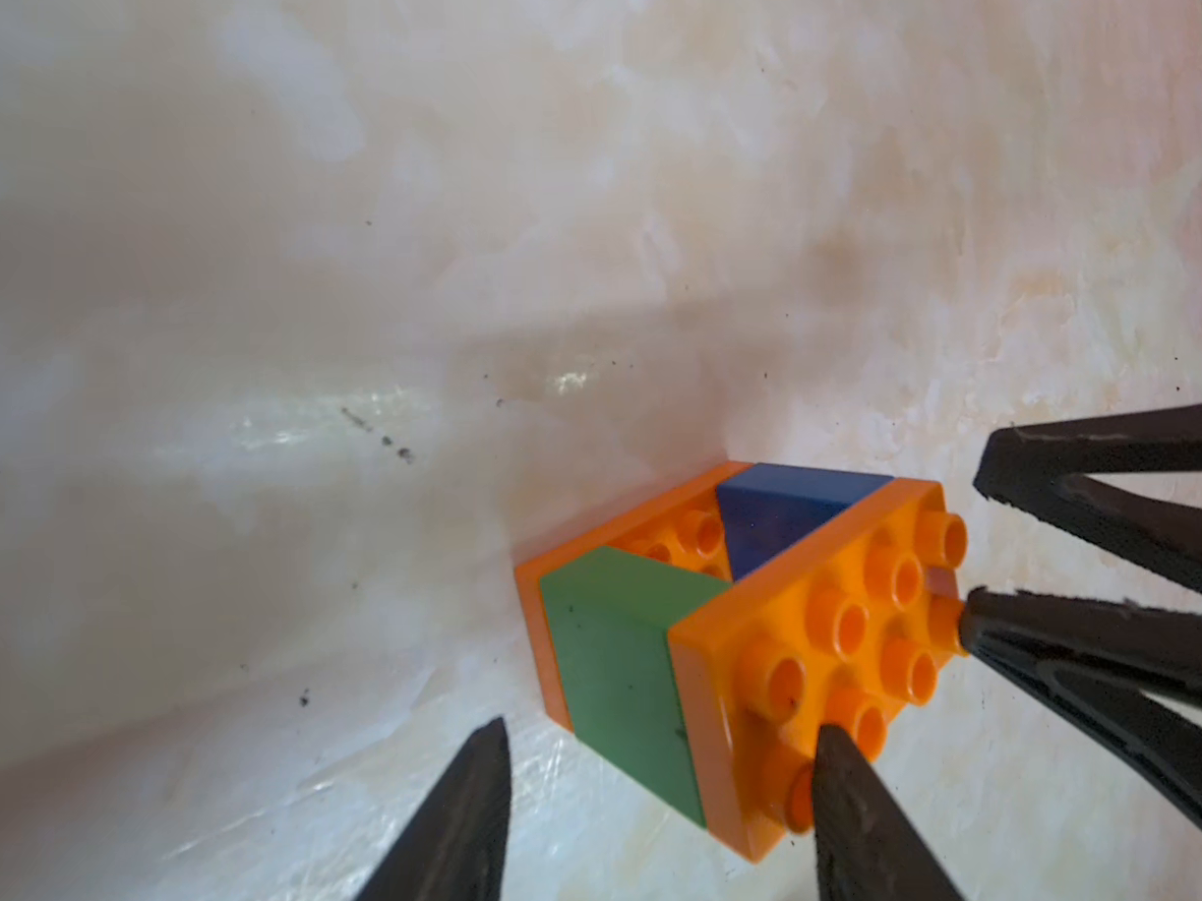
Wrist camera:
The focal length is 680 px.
Input: Suppose the image is rotated so its left edge becomes the top edge. Would the green lego brick at (x=621, y=597) be above or below the orange brick at (x=825, y=640)?
Output: above
Input: If we want the orange brick at (x=825, y=640) and the green lego brick at (x=621, y=597) less likely to touch, which way should the green lego brick at (x=621, y=597) be nudged sideways in the picture, left or right?
Output: left
